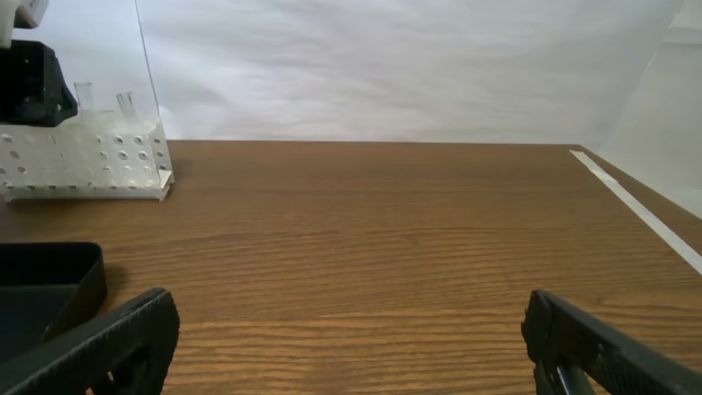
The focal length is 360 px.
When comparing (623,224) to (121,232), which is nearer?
(121,232)

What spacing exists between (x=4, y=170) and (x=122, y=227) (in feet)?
0.505

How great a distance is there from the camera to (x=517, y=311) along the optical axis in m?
0.328

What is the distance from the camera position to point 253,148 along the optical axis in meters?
0.581

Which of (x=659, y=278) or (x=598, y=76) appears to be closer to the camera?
(x=659, y=278)

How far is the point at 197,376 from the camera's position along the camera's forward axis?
255mm

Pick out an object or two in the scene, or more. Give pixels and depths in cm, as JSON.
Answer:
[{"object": "tray", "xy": [49, 279], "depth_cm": 30.8}, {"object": "rack", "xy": [89, 162], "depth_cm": 40.6}]

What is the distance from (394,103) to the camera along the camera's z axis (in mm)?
609

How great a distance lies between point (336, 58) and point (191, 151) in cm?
26.9

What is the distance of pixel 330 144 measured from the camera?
2.034ft

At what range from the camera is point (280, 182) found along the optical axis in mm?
496

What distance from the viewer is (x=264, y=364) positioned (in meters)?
0.266

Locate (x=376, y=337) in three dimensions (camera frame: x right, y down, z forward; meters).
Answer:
(0.021, 0.112, 0.294)

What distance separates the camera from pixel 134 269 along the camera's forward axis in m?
0.339

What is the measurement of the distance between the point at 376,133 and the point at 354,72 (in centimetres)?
11.3

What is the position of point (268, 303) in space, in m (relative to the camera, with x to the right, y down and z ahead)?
(-0.074, 0.090, 0.317)

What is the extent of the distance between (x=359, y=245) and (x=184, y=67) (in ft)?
1.279

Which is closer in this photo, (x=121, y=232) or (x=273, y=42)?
(x=121, y=232)
